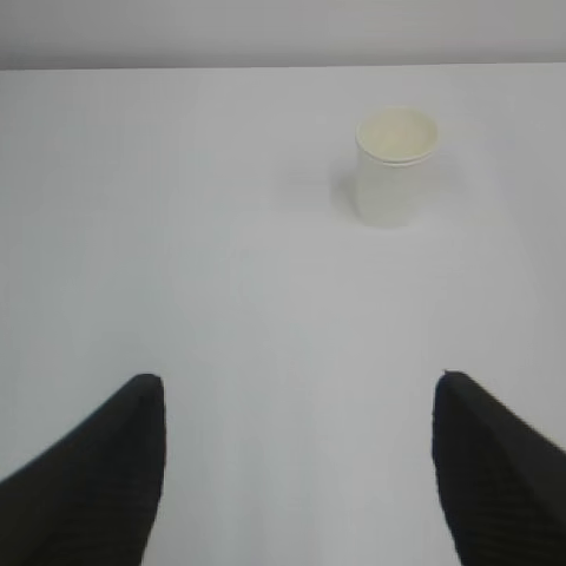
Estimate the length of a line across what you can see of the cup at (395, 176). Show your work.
True size ≈ 10.3 cm
Endpoints: (395, 227), (397, 108)
Size in the image = sqrt((397 - 395)^2 + (227 - 108)^2) = 119 px
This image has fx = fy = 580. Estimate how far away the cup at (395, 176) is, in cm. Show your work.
Distance from the camera = focal length * true size / size in the image = 580 * 10.3 / 119 = 50.2 cm
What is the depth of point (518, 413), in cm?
39.8
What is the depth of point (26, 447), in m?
0.382
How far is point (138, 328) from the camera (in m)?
0.445
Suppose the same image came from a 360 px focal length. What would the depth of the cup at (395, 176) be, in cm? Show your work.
Distance from the camera = focal length * true size / size in the image = 360 * 10.3 / 119 = 31.2 cm
